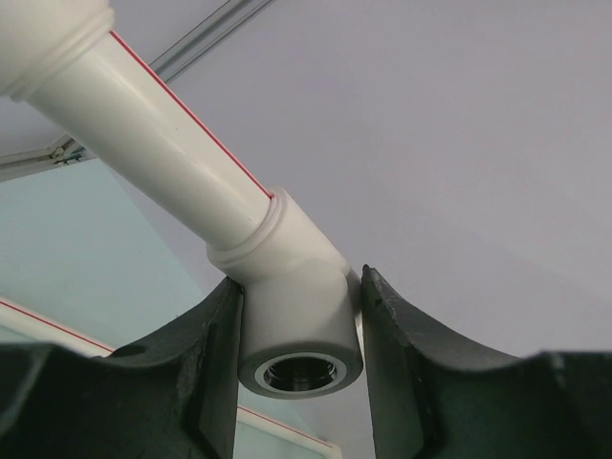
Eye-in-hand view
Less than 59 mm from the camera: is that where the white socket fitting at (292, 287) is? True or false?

false

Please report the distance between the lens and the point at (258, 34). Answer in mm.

Somewhere near 567 mm.

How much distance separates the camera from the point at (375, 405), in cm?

About 11.2 cm from the camera.

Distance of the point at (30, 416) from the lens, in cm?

Roughly 3.6 cm.

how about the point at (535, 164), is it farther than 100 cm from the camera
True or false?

false

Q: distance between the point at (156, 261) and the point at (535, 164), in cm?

approx 65.1 cm

